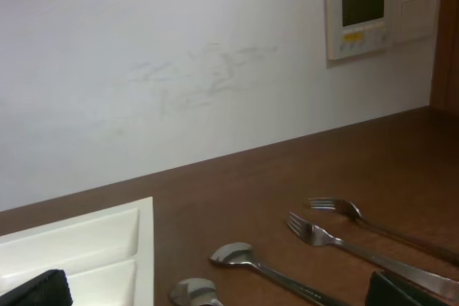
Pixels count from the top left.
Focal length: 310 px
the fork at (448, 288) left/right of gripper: Right
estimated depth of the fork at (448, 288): 276 millimetres
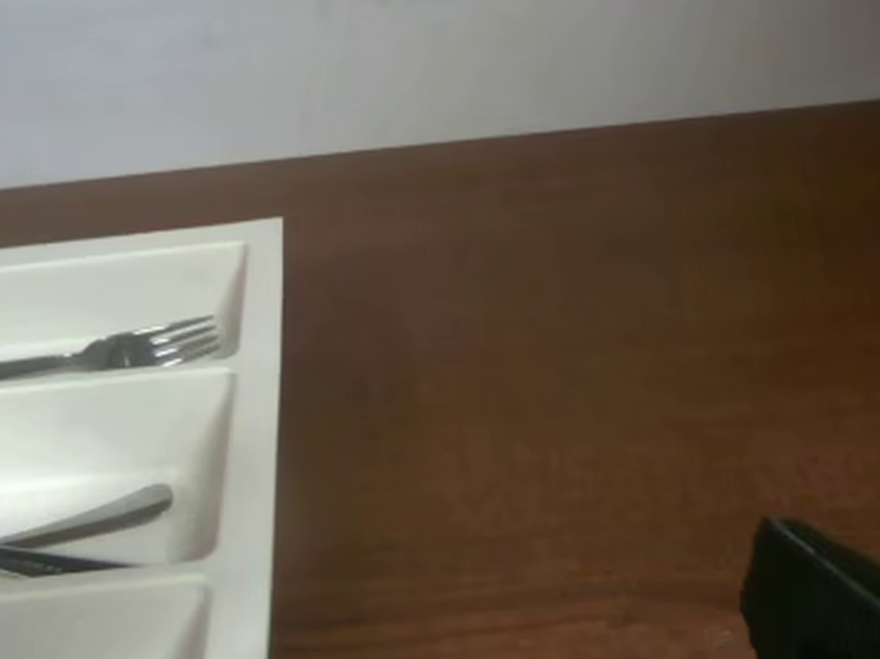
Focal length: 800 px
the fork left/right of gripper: Left
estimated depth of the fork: 421 millimetres
